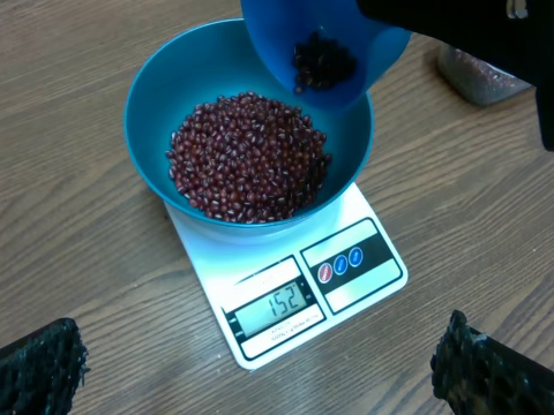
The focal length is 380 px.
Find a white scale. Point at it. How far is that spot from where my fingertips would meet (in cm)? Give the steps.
Where the fingertips would meet: pixel (262, 341), depth ≈ 9.5 cm
White scale: pixel (292, 278), depth ≈ 29.0 cm
Forward = object depth - fingertip depth = 29.0 - 9.5 = 19.5 cm
Right of the fingertips ≈ 2.1 cm
Down from the fingertips ≈ 2.0 cm
Straight-line distance = sqrt(forward^2 + right^2 + down^2) = sqrt(19.5^2 + 2.1^2 + 2.0^2) = 19.7 cm
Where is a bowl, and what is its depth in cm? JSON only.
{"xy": [204, 65], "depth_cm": 29.7}
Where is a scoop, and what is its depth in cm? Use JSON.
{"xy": [282, 21], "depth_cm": 21.2}
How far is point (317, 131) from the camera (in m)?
0.307
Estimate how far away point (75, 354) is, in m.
0.093
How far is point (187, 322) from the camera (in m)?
0.292
